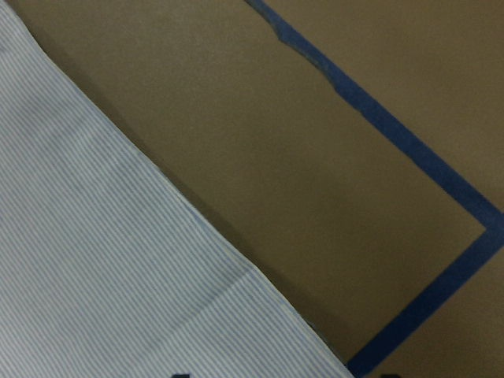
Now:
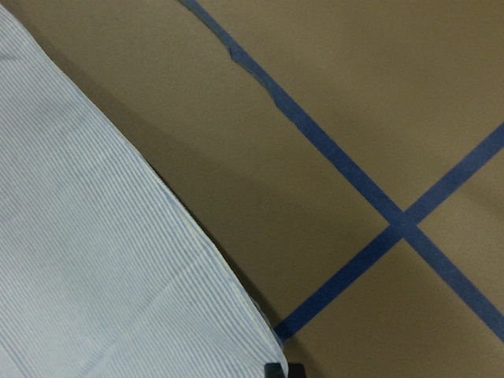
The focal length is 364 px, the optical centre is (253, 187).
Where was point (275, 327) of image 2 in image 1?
[348, 361]
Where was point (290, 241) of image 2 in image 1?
[361, 254]
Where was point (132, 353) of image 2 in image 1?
out of view
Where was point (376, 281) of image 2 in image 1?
[473, 300]
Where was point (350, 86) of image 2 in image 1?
[426, 64]
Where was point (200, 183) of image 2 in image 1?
[247, 187]
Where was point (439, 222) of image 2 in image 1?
out of view
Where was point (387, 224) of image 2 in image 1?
[483, 228]
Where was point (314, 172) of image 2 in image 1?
[387, 168]
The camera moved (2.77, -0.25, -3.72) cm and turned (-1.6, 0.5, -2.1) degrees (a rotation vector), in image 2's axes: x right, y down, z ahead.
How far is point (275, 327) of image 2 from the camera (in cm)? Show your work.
Match in image 1: (348, 361)
Lens distortion: small
Corrected for the turn = (348, 361) rotated by (1.6, -0.5, 2.1) degrees = (337, 352)
Parallax in x = 337 − 275 = 62 px
Pixels from centre = 337 − 253 = 84 px
Depth = (focal length × move right − pixels from centre × move ahead) / parallax = (364 × 2.77 − 84 × (-3.72)) / 62 = (1008.28 − (-312.48)) / 62 = 1320.76 / 62 = 21.3 cm
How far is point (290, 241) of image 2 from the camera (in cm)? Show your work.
Match in image 1: (361, 254)
Lens distortion: small
Corrected for the turn = (361, 254) rotated by (1.6, -0.5, 2.1) degrees = (355, 247)
Parallax in x = 355 − 290 = 65 px
Pixels from centre = 355 − 253 = 102 px
Depth = (focal length × move right − pixels from centre × move ahead) / parallax = (364 × 2.77 − 102 × (-3.72)) / 65 = (1008.28 − (-379.44)) / 65 = 1387.72 / 65 = 21.3 cm
